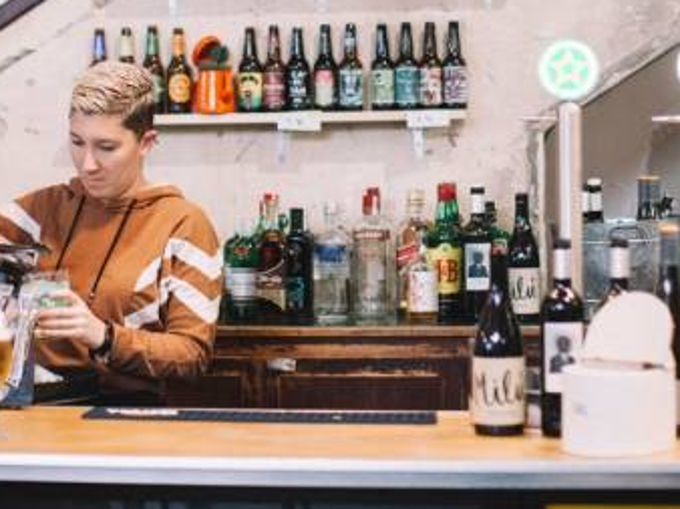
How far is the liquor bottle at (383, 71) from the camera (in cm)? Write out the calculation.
Edge pixels: (380, 22), (383, 109)
True span: about 27.5 cm
Span in the image = sqrt((383 - 380)^2 + (109 - 22)^2) = 87 px
Focal length: about 1680 px
Distance = focal length * true span / span in the image = 1680 * 27.5 / 87 = 531.0 cm
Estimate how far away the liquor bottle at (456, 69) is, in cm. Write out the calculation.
Edge pixels: (455, 20), (455, 108)
True span: about 27.5 cm
Span in the image = 108 - 20 = 88 px
Distance = focal length * true span / span in the image = 1680 * 27.5 / 88 = 525.0 cm
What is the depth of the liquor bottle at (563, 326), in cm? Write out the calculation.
Edge pixels: (561, 238), (560, 436)
True span: about 33.2 cm
Span in the image = sqrt((561 - 560)^2 + (436 - 238)^2) = 198 px
Distance = focal length * true span / span in the image = 1680 * 33.2 / 198 = 281.7 cm
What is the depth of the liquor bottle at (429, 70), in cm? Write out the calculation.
Edge pixels: (431, 21), (431, 108)
True span: about 27.0 cm
Span in the image = 108 - 21 = 87 px
Distance = focal length * true span / span in the image = 1680 * 27.0 / 87 = 521.4 cm
